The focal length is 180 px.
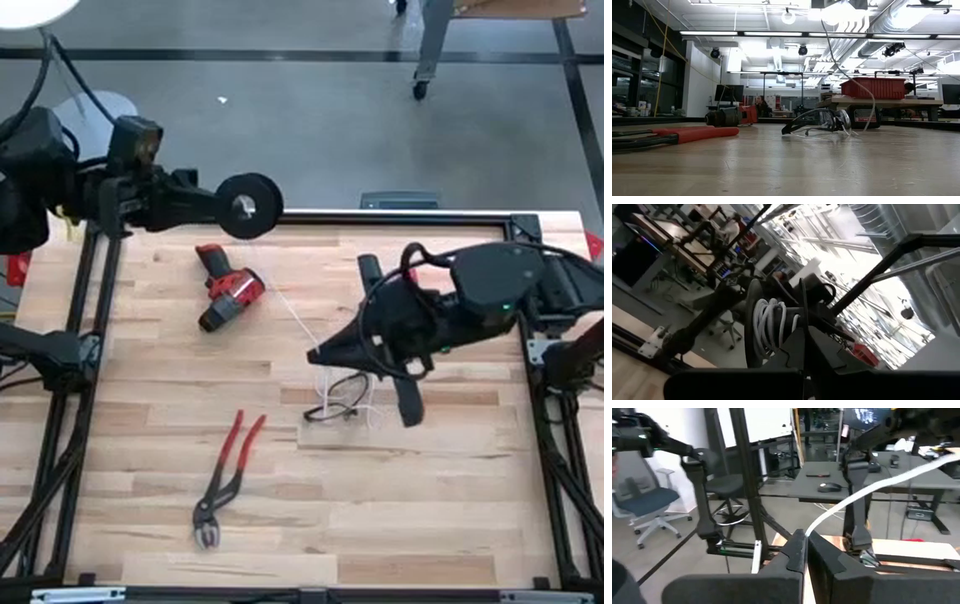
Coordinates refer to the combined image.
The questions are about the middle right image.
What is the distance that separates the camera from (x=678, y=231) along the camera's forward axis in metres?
2.213

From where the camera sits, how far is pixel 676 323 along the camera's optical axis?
221.4 cm

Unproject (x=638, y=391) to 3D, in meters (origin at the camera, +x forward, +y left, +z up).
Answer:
(0.544, 0.463, -0.274)

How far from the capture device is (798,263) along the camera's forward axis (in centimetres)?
532.1

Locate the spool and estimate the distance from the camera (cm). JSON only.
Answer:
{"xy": [754, 326], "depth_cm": 12.2}

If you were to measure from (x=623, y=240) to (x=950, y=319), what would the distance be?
453.6 centimetres

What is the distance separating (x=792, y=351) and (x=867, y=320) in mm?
5171

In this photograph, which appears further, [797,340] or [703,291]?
[703,291]

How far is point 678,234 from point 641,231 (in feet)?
1.111

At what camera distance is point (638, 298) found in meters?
2.014

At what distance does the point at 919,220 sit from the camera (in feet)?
7.838

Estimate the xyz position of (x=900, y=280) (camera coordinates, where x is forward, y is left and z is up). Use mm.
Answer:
(3082, -2009, 395)

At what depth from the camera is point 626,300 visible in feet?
6.169

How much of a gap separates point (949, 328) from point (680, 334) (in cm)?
413.0

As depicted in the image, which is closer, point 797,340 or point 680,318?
point 797,340

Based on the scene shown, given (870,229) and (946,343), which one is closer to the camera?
(870,229)

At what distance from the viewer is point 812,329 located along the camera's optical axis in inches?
3.84

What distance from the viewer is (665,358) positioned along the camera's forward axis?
0.657 m
